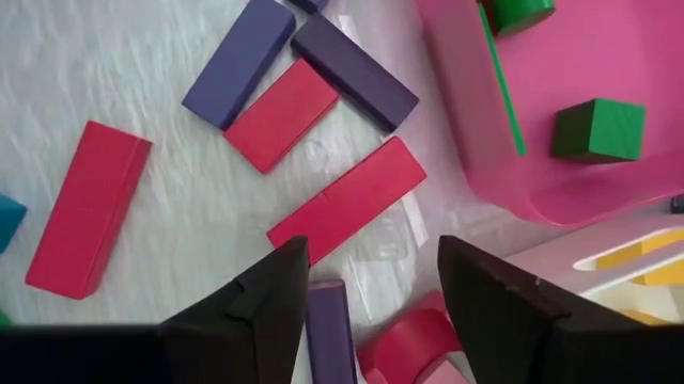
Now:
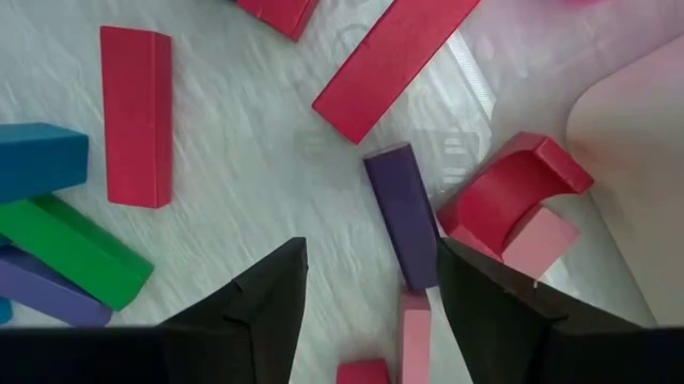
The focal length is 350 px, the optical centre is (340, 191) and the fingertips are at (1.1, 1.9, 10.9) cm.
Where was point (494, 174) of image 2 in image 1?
[409, 324]
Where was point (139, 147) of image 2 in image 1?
[84, 235]
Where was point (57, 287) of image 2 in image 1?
out of view
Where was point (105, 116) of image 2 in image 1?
[58, 197]
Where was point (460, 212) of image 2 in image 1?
[376, 355]
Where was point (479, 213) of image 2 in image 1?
[392, 357]
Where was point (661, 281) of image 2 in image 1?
out of view
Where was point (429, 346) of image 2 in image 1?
out of view
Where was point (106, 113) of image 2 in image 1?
[61, 194]
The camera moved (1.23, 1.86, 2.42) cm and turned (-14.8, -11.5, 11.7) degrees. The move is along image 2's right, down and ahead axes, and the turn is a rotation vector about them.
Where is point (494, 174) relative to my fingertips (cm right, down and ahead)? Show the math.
In image 1: (409, 324)
Lens distortion: small
With the camera's turn undone = (409, 324) rotated by (14.8, 11.5, -11.7) degrees = (497, 210)
Shift in y = 210 - 174 = 36 px
Pixels from centre = 210 - 191 = 19 px
Depth = (focal length * move down - pixels from centre * move ahead) / shift = (350 * 1.86 - 19 * 2.42) / 36 = (651 - 45.98) / 36 = 605.02 / 36 = 16.8 cm
Right of the camera = (x - centre x) * depth / focal length = (494 - 340) * 16.8 / 350 = 7.4 cm
Down from the camera = (y - centre y) * depth / focal length = (174 - 191) * 16.8 / 350 = -0.8 cm
From the fingertips = (right, down, depth) - fingertips = (7.4, -0.8, 16.8) - (1.1, 1.9, 10.9) = (6.3, -2.7, 5.9) cm
If I closed now, would that point be between the fingertips? no
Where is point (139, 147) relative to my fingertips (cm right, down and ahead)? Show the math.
In image 1: (84, 235)
Lens distortion: small
With the camera's turn undone = (84, 235) rotated by (14.8, 11.5, -11.7) degrees = (185, 183)
Shift in x = 185 - 139 = 46 px
Pixels from centre = 185 - 340 = -155 px
Depth = (focal length * move right - pixels from centre * move ahead) / shift = (350 * 1.23 - (-155) * 2.42) / 46 = (430.5 - (-375.1)) / 46 = 805.6 / 46 = 17.5 cm
Right of the camera = (x - centre x) * depth / focal length = (139 - 340) * 17.5 / 350 = -10.1 cm
Down from the camera = (y - centre y) * depth / focal length = (147 - 191) * 17.5 / 350 = -2.2 cm
From the fingertips = (right, down, depth) - fingertips = (-10.1, -2.2, 17.5) - (1.1, 1.9, 10.9) = (-11.2, -4.1, 6.6) cm
If I closed now, would that point be between the fingertips? no
